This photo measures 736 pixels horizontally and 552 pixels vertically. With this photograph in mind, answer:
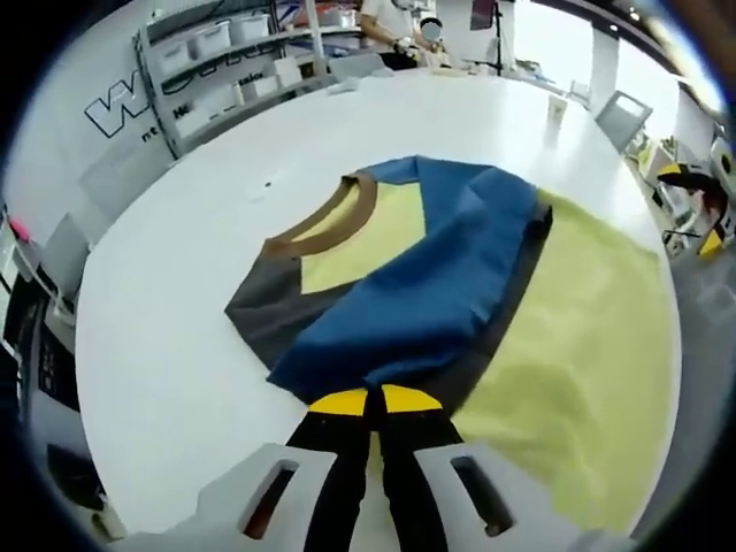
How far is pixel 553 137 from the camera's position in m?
0.370

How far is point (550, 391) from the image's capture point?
0.379 feet

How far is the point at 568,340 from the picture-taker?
5.26 inches

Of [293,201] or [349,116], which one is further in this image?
[349,116]

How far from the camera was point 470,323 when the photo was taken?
143 millimetres

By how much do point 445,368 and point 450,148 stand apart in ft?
1.037

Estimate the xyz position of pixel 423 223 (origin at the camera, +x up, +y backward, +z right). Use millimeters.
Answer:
(48, -216, 47)

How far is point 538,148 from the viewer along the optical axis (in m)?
0.324

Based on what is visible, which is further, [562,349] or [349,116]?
[349,116]

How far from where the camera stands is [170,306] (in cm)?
19.7

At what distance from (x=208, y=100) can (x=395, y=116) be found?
196.2cm

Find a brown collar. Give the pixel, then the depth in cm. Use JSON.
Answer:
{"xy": [345, 219], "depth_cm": 22.5}

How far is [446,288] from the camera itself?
0.527 ft

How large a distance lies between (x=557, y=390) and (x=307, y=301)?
0.623 ft

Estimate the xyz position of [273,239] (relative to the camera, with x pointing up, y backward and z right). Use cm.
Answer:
(3.5, -22.3, -9.7)

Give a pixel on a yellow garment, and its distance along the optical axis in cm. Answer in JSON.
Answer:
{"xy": [575, 334], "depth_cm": 13.6}

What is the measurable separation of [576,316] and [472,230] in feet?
0.384

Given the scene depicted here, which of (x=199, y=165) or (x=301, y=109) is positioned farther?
(x=301, y=109)

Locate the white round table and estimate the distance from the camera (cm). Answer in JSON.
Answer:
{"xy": [173, 334], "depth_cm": 17.6}

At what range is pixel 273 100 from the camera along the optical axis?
194.3 centimetres
